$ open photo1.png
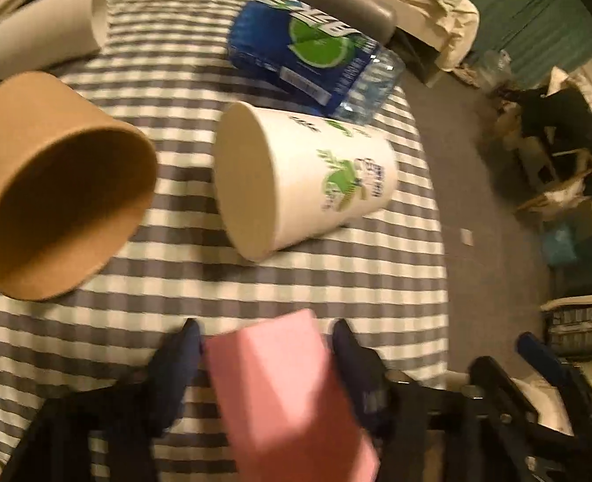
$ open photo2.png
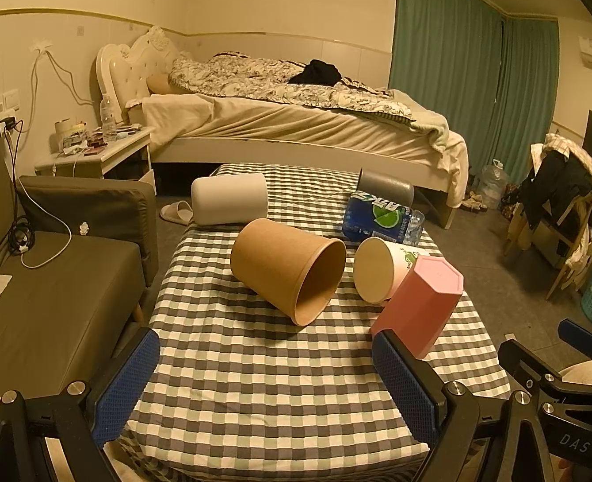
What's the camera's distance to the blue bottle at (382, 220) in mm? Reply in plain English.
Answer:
The blue bottle at (382, 220) sits about 350 millimetres away.
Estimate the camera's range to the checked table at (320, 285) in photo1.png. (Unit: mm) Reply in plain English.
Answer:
The depth is 156 millimetres.
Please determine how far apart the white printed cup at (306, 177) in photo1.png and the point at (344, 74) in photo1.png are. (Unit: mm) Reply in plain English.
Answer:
The distance is about 92 millimetres.
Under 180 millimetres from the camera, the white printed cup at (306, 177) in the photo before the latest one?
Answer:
Yes
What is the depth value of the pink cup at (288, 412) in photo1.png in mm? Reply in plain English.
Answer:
Maybe 85 millimetres.
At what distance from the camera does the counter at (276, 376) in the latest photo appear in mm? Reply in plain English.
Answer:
Close to 208 millimetres.
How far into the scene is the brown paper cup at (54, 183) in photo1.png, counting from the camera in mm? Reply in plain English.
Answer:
The camera is 111 millimetres from the brown paper cup at (54, 183) in photo1.png.
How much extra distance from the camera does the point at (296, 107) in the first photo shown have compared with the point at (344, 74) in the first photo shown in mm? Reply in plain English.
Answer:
Something like 44 millimetres.
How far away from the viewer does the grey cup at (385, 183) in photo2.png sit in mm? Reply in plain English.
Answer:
The depth is 450 millimetres.
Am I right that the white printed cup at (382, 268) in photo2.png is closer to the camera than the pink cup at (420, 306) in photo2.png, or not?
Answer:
No
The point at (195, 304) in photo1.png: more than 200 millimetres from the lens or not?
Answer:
No
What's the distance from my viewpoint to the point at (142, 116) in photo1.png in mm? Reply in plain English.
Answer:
Somewhere near 143 millimetres.
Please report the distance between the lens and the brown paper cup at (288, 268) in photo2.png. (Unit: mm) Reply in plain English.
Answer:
That's 221 millimetres.
